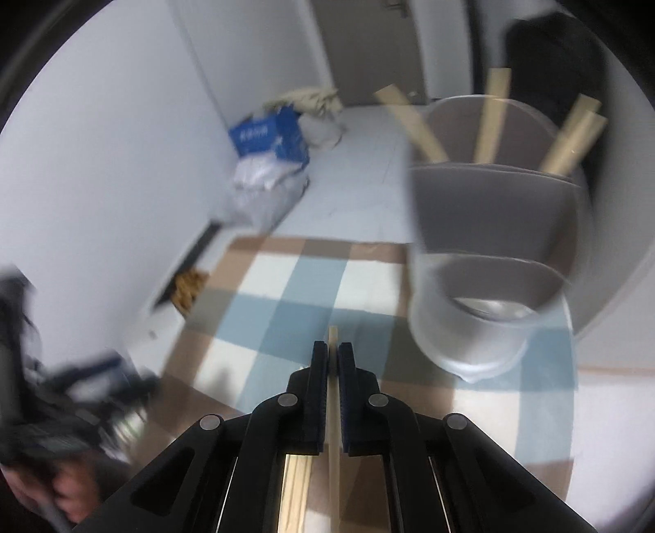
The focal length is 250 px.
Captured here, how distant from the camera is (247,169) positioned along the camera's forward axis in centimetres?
101.0

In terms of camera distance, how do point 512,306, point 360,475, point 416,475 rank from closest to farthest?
point 416,475 < point 512,306 < point 360,475

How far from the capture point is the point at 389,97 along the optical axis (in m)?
1.638

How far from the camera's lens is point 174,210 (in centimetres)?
83.1

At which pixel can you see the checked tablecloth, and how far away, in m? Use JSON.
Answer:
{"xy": [286, 311], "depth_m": 0.261}

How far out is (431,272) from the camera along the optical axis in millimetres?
127

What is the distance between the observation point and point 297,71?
1304mm

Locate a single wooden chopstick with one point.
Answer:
[333, 334]

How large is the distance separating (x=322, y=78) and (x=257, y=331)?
2.207 metres

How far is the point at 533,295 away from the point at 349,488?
0.185m

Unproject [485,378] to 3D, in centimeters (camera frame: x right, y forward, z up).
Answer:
(12.9, 17.2, -7.9)

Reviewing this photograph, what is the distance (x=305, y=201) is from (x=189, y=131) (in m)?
0.608

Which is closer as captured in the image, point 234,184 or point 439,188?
point 439,188

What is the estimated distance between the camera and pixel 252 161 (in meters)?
1.011

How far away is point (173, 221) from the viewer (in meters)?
0.837

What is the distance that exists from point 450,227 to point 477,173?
0.123 feet

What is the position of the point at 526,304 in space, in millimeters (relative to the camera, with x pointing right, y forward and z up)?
(102, 102, -11)

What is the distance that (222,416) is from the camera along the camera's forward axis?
203 mm

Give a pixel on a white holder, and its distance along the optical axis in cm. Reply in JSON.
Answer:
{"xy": [486, 262], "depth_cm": 11.8}
